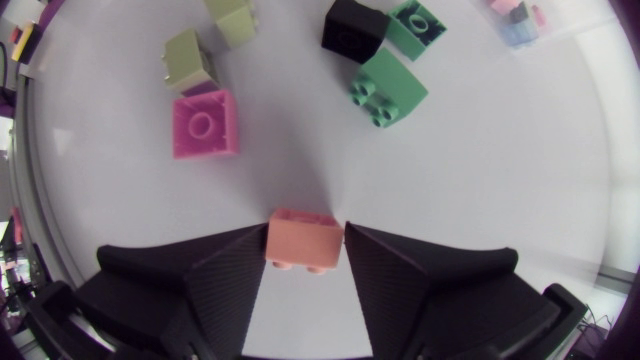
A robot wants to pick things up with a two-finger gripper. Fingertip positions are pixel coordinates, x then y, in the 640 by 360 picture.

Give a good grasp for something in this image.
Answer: [[169, 111], [253, 84]]

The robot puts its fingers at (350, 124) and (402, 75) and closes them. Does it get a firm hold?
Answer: Yes

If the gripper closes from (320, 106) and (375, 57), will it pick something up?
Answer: No

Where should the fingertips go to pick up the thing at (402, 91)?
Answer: [[335, 76], [421, 111]]

